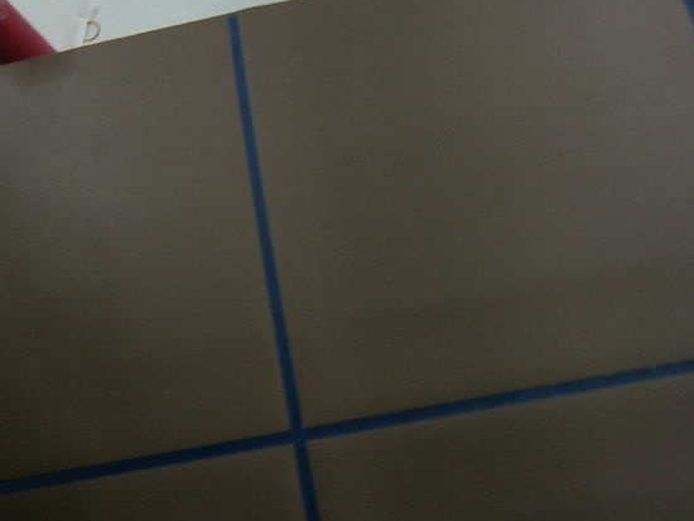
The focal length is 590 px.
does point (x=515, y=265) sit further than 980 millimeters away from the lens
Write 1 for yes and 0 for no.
0
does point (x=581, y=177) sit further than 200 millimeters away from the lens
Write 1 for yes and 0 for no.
1
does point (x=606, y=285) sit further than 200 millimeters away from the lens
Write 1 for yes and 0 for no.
1
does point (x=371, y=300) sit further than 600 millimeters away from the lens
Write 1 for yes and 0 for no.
0
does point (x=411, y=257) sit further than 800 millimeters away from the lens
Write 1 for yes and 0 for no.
0
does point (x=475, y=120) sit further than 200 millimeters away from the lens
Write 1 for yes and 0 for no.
1
